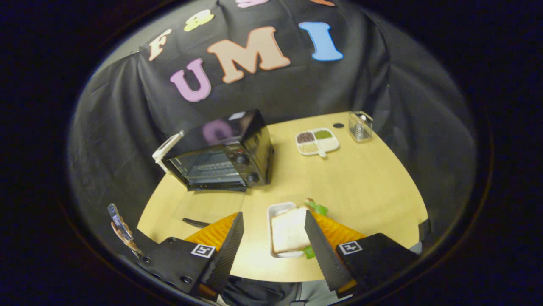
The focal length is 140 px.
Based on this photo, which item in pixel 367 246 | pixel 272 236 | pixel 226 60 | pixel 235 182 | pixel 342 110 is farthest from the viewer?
pixel 342 110

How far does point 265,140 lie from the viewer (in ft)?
1.595

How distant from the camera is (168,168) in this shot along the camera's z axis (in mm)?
410

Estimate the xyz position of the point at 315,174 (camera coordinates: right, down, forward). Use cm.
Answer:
(13.1, 5.9, 43.0)

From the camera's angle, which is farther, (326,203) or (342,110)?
(342,110)

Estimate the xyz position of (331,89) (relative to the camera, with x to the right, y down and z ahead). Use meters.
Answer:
(0.299, -0.420, 0.605)

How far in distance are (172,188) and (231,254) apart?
0.702 metres

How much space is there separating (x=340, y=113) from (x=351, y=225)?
68.2cm

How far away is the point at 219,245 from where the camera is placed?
76 millimetres

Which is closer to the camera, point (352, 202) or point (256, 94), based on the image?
point (352, 202)

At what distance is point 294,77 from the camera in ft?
1.934

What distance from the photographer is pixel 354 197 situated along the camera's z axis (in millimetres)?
327

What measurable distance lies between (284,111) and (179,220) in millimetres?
800

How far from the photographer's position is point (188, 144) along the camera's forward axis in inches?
15.43

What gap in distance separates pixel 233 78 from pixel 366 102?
769 mm

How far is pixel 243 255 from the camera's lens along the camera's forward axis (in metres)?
0.272

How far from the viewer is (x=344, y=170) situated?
0.409m

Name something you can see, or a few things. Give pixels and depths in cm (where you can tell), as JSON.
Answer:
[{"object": "divided white dish", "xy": [317, 142], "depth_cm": 53.3}, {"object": "pale wooden table", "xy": [360, 187], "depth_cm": 34.4}, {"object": "small white tray", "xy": [277, 209], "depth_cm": 31.9}, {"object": "door", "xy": [205, 206], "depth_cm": 43.2}, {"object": "phone", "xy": [120, 228]}, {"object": "clear container", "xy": [360, 126]}]
